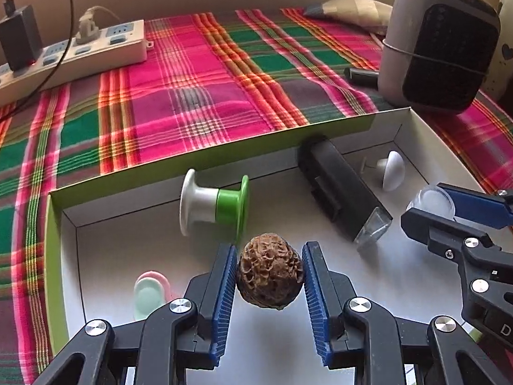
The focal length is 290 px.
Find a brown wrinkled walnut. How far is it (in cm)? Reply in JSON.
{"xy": [271, 276], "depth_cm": 10.2}
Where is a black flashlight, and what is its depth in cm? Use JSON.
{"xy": [340, 195], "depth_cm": 14.7}
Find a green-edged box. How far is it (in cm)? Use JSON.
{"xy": [185, 167], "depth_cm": 14.5}
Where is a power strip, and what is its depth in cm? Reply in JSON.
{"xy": [100, 53], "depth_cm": 23.5}
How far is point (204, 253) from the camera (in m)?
0.143
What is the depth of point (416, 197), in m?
0.150
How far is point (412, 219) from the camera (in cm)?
14.3
